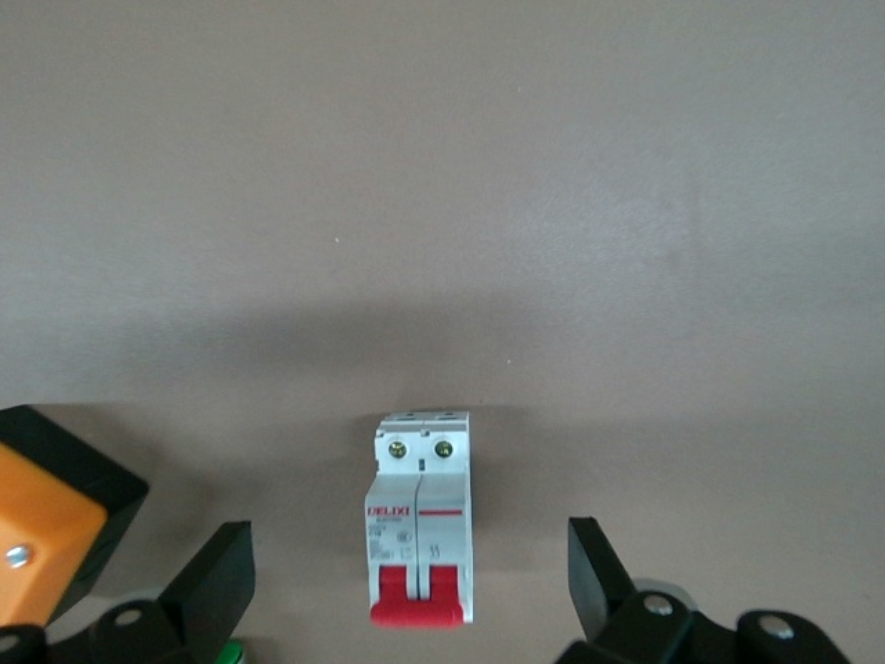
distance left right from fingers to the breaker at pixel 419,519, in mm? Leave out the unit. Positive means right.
+2

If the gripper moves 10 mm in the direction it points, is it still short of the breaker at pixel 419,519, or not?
yes

